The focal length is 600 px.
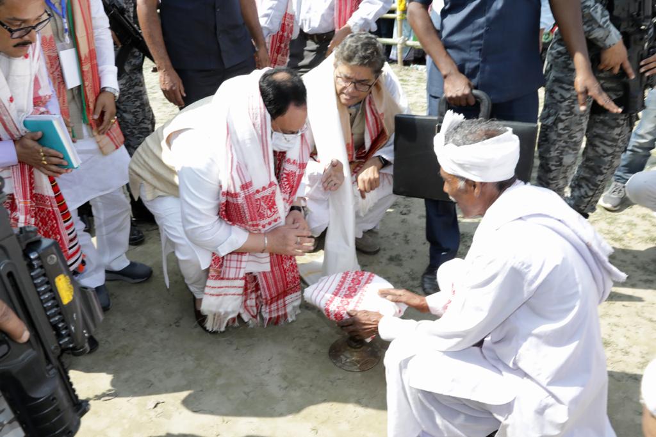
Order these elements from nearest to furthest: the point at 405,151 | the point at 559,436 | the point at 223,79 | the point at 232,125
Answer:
1. the point at 559,436
2. the point at 232,125
3. the point at 405,151
4. the point at 223,79

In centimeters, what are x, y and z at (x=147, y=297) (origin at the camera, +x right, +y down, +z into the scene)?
(-101, 44, 334)

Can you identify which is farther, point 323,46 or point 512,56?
point 323,46

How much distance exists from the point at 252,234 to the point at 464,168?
120cm

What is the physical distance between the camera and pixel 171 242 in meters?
3.03

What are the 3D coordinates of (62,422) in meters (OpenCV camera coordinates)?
(-0.88, 0.68, 1.98)

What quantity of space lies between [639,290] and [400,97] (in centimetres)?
172

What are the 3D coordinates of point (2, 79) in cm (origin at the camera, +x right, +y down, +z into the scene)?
(-131, -56, 241)

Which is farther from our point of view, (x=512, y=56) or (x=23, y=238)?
(x=512, y=56)

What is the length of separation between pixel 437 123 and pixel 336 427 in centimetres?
150

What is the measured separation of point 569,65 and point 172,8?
230 cm

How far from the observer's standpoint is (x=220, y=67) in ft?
12.1

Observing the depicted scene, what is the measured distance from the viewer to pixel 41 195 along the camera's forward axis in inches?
104

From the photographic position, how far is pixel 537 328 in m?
1.82

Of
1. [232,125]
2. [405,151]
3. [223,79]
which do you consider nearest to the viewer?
[232,125]

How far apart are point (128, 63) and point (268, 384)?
2375mm

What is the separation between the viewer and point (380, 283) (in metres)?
2.79

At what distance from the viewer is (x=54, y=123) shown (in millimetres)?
2457

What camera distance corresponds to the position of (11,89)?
2.48 m

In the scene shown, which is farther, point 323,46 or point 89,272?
point 323,46

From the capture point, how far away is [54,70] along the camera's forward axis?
9.29ft

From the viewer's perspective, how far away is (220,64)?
3.67m

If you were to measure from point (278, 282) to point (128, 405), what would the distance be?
35.6 inches
